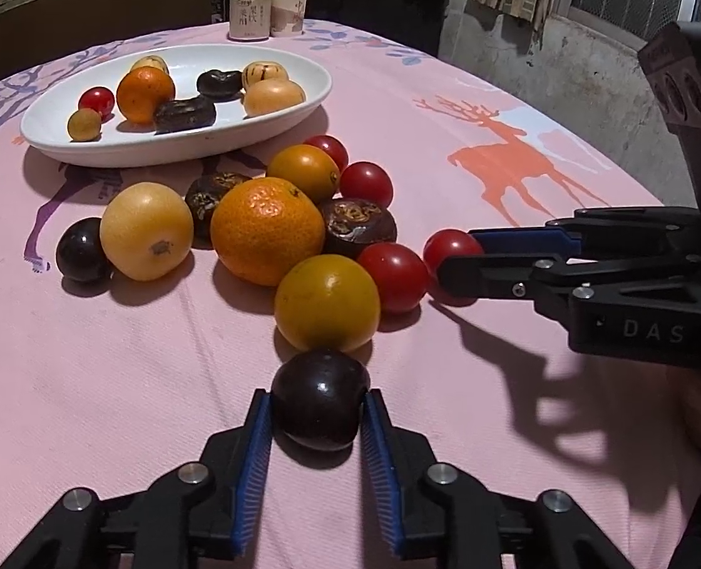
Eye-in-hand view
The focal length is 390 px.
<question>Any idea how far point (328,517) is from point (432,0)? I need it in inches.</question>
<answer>75 in.</answer>
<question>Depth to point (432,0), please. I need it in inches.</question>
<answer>54 in.</answer>
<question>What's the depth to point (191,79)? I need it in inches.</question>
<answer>13 in.</answer>
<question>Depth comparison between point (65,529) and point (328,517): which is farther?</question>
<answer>Point (328,517).</answer>
